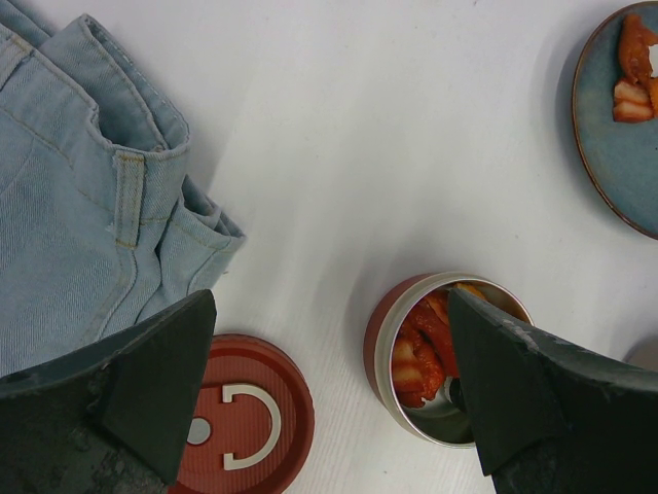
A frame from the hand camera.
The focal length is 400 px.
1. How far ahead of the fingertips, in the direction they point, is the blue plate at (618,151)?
About 0.206 m along the axis.
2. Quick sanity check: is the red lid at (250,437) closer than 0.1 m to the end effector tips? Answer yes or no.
No
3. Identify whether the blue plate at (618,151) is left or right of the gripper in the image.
Right, judging by the image.
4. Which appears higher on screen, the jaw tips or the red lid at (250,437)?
In the photo, the jaw tips appear higher than the red lid at (250,437).
